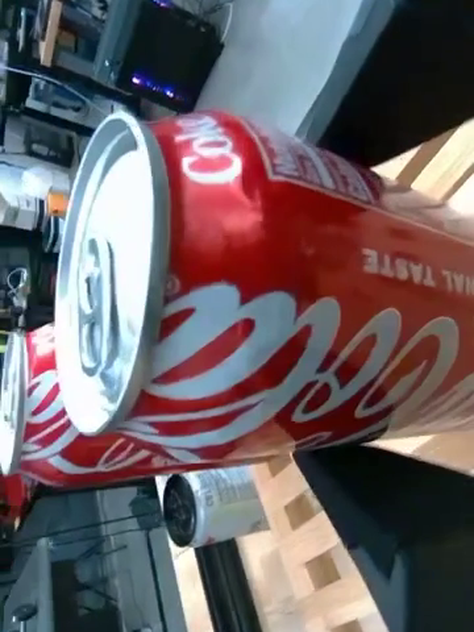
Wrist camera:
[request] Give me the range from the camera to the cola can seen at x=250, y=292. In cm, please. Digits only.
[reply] 6.1
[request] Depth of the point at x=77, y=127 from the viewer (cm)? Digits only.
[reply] 337.1
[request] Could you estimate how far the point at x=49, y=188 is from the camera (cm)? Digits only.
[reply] 472.1
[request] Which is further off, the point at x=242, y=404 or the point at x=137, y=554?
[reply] point at x=137, y=554
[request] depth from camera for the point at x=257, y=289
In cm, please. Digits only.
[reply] 6.1
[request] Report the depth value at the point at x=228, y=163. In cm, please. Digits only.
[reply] 6.4
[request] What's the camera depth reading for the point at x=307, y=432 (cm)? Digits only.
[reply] 7.6
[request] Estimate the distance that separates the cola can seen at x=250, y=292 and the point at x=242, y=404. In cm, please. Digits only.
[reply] 1.8
